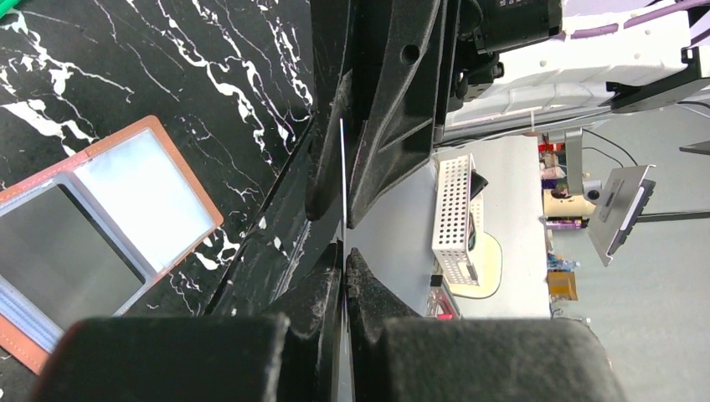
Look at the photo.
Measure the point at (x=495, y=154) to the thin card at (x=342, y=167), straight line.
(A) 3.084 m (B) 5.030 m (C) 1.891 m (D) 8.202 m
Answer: A
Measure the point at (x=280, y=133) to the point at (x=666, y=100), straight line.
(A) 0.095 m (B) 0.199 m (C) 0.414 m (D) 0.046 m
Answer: C
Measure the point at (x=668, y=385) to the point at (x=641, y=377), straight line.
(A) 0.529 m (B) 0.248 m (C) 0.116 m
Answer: C
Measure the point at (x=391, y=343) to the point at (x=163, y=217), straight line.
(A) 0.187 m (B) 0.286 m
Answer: B
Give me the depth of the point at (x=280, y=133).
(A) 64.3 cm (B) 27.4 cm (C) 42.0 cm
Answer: C
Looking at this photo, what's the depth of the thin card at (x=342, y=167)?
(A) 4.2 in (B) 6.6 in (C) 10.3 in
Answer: B
